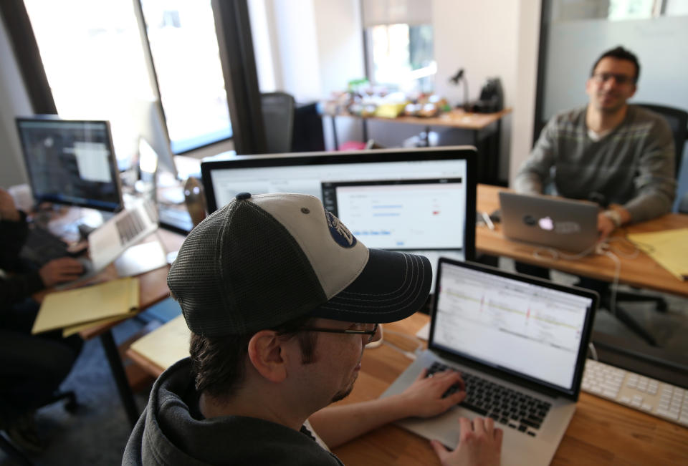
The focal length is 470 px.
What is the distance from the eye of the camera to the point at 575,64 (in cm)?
348

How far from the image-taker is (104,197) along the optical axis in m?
2.07

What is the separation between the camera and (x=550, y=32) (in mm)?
3504

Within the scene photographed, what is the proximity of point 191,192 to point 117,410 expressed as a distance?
1273 mm

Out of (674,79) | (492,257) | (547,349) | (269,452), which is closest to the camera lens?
(269,452)

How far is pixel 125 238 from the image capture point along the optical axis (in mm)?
1857

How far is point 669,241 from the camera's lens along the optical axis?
170cm

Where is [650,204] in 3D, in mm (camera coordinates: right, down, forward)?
(1218, -114, 1857)

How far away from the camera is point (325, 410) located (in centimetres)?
101

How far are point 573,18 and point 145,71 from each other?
10.7 ft

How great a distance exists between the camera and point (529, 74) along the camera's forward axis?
3.63m

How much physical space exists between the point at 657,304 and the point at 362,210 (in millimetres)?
2100

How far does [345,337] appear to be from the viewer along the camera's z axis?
69 centimetres

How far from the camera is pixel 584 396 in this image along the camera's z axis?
1.07 meters

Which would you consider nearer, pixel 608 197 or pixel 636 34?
pixel 608 197

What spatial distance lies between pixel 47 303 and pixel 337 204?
3.80 feet

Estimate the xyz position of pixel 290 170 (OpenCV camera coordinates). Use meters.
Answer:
(-0.14, -0.17, 1.26)

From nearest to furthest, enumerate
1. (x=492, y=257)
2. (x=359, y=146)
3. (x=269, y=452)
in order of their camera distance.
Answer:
(x=269, y=452) < (x=492, y=257) < (x=359, y=146)

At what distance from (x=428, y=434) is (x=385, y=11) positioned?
4.68m

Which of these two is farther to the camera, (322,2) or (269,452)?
(322,2)

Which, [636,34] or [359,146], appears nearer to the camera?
[636,34]

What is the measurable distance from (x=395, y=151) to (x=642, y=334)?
5.90 feet

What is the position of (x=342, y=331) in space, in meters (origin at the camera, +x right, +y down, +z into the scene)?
(0.00, 0.14, 0.68)
